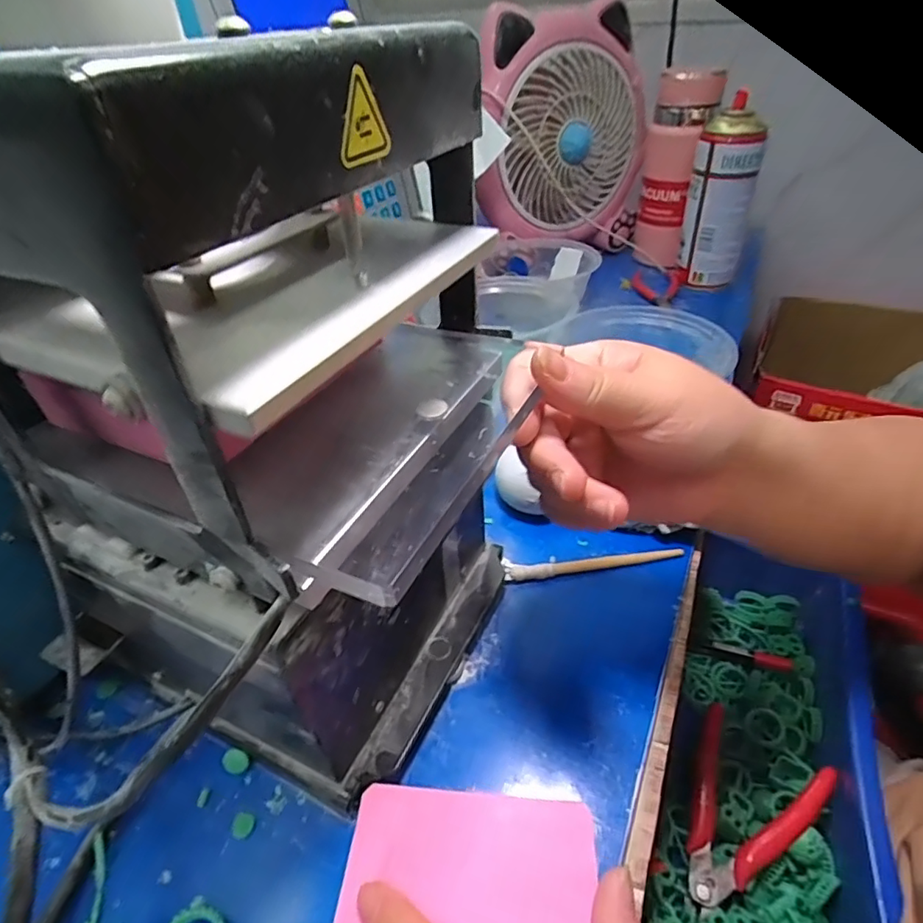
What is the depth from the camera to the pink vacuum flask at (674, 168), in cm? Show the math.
Opposite edges: (697, 69), (646, 264)
Real size across the view ~ 23.8 cm
Size in pixels = sqrt((697 - 646)**2 + (264 - 69)**2) = 202 px
Focal length ~ 560 px
Depth = focal length * real size / size in pixels = 560 * 23.8 / 202 = 66.0 cm
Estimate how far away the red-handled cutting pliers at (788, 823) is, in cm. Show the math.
Opposite edges: (719, 703), (708, 909)
Real size across the view ~ 12.5 cm
Size in pixels = sqrt((719 - 708)**2 + (909 - 703)**2) = 206 px
Depth = focal length * real size / size in pixels = 560 * 12.5 / 206 = 34.0 cm
